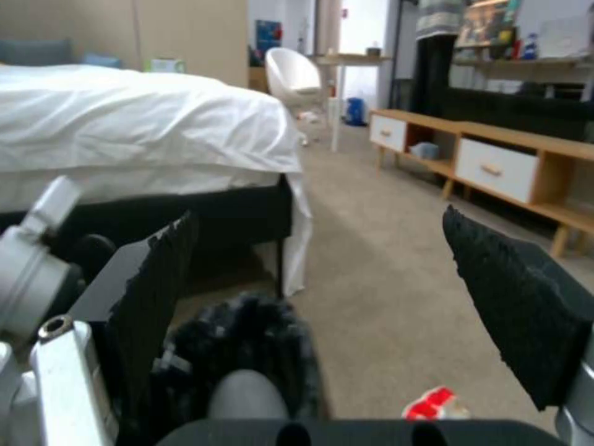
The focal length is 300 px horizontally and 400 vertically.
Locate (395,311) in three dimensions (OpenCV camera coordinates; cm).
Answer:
(35.6, 23.6, 110.1)

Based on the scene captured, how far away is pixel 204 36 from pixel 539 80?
3.647 meters

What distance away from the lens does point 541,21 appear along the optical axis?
9.176ft

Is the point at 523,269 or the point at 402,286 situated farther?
the point at 402,286

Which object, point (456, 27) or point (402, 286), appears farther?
point (456, 27)

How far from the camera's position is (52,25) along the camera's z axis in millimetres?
3200

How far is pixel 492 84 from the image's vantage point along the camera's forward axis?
3.152m

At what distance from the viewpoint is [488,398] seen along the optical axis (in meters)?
0.811

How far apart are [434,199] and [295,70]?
1.925m

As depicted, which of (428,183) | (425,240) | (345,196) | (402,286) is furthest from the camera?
(428,183)

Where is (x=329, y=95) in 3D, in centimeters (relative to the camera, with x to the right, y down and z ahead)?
(50.5, -155.6, 480.1)

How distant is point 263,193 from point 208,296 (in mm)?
372

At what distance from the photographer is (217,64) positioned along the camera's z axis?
390.3cm

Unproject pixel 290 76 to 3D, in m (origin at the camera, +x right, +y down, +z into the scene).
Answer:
(-0.079, -1.211, 3.267)

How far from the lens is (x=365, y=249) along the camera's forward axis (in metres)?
1.470

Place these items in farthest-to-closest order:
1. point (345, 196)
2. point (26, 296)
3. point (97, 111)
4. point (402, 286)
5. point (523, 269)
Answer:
point (345, 196), point (402, 286), point (97, 111), point (26, 296), point (523, 269)

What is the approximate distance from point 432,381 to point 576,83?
290.9 cm

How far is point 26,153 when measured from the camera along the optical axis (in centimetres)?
70.9

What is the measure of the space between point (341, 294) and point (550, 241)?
1.270m

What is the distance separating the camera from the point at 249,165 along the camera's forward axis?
0.920 meters

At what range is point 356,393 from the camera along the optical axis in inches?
32.02

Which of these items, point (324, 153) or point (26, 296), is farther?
point (324, 153)

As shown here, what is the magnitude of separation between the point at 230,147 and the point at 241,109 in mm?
100
